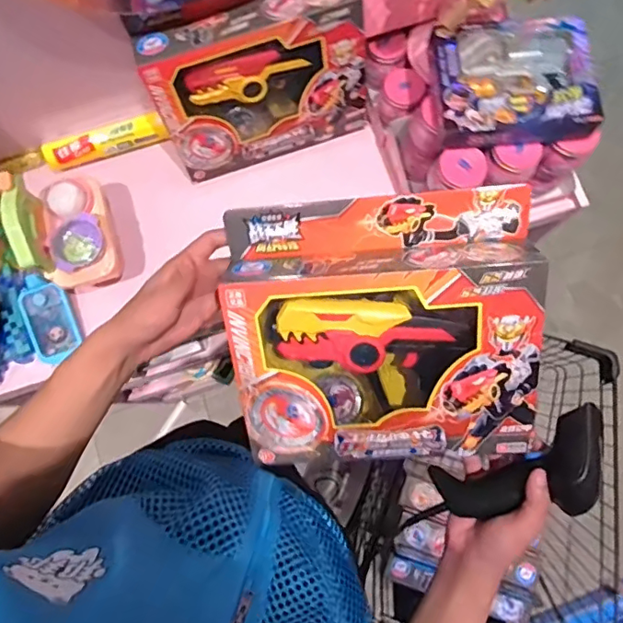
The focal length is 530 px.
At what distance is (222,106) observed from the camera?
0.677 meters

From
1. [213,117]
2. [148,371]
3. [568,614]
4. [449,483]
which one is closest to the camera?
[449,483]

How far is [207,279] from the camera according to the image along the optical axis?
1.646ft

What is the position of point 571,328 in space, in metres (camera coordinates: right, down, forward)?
(0.842, 0.053, 1.699)

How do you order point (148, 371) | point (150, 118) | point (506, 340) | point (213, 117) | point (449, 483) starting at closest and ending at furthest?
point (506, 340) < point (449, 483) < point (213, 117) < point (150, 118) < point (148, 371)

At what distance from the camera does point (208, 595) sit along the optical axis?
1.191 feet

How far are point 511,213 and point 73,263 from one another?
517 millimetres

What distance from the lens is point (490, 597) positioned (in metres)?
0.494

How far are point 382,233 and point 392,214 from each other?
0.062 feet

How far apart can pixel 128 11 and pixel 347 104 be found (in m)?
0.301

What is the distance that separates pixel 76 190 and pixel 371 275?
432 mm

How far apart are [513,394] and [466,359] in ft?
0.192

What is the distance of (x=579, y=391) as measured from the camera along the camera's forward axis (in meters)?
1.037

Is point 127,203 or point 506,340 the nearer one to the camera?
point 506,340

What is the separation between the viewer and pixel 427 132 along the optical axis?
641 mm

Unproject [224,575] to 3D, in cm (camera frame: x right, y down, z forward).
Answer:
(-6.3, 19.1, 38.9)

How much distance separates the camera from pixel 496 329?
1.457ft

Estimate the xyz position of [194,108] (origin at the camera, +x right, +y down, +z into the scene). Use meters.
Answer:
(-0.148, -0.257, 0.660)

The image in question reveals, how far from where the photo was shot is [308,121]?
2.375ft

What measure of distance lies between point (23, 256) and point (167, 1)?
0.322m

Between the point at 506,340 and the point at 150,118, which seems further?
the point at 150,118

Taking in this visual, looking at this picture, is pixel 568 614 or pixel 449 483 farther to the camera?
pixel 568 614

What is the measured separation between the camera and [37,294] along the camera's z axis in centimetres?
72.0
